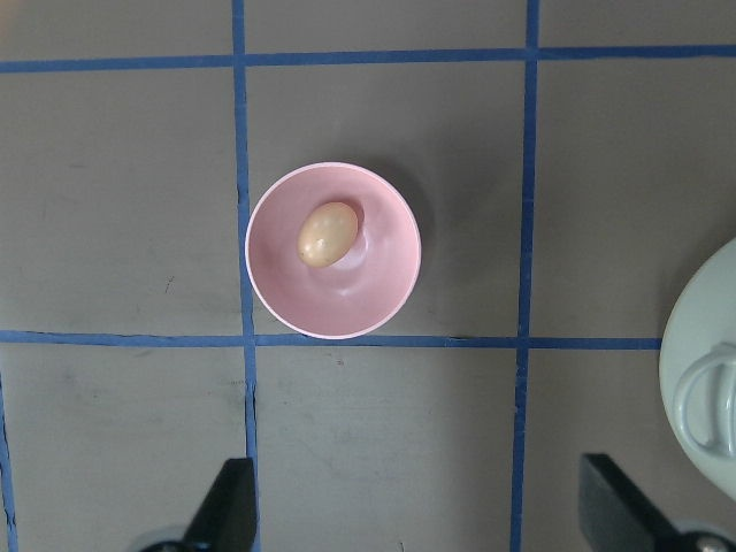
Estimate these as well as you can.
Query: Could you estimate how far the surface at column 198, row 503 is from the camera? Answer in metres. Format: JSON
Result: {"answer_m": 0.496}
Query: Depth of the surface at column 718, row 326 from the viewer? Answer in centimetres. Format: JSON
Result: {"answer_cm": 36.1}
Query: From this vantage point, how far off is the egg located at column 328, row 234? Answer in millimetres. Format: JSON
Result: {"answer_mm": 424}
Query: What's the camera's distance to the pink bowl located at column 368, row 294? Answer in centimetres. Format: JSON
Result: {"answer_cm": 44.3}
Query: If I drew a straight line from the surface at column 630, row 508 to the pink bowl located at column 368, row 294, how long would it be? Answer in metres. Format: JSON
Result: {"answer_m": 0.334}
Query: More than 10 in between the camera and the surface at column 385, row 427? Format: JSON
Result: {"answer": true}
